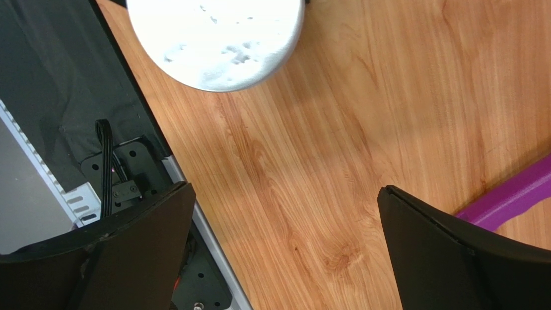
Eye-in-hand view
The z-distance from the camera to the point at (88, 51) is 266 millimetres.
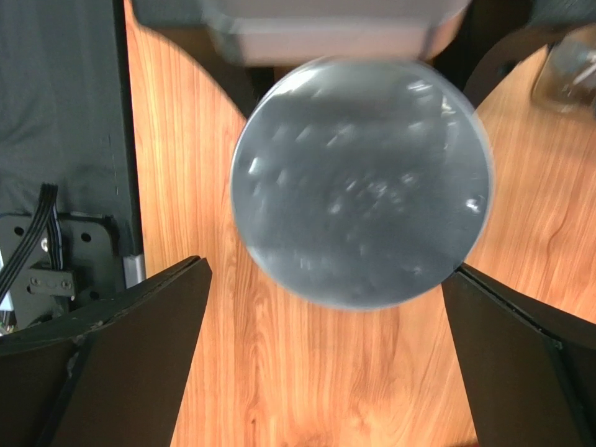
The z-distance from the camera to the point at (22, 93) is 224 millimetres.
